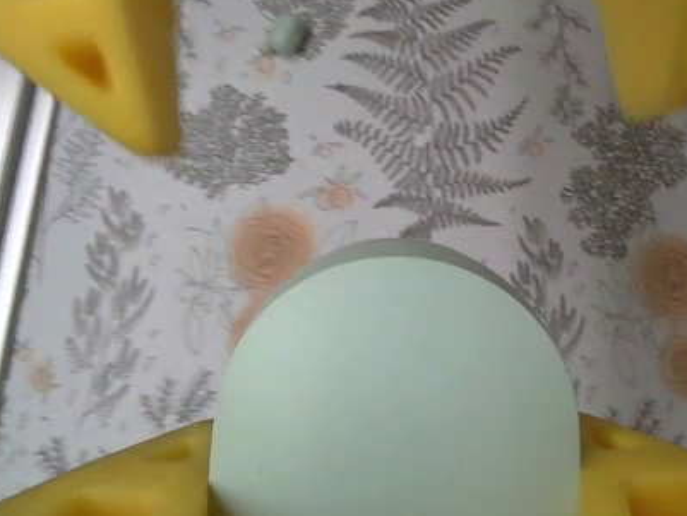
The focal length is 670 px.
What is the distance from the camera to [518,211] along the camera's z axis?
12.72 inches

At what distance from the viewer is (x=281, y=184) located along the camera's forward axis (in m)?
0.329

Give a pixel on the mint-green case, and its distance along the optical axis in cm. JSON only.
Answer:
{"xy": [394, 422], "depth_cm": 7.0}

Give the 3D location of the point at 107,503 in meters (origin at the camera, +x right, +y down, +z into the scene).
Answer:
(-0.025, 0.026, 0.074)

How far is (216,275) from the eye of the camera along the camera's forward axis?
32.2cm

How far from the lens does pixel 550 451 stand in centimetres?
7.1

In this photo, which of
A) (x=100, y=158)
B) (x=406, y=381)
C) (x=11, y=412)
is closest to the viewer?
(x=406, y=381)

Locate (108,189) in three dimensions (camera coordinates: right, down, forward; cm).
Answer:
(-11.5, -3.4, 33.1)

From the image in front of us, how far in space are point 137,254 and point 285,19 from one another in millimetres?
138

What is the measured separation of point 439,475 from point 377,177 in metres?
0.266

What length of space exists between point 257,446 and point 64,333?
0.903 ft

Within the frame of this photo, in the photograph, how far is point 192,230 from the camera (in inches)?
12.84

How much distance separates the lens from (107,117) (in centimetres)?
8.1

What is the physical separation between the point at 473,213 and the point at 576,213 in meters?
0.051

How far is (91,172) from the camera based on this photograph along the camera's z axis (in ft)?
1.092

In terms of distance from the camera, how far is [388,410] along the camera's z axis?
7.0 centimetres

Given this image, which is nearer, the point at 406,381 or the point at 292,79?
the point at 406,381
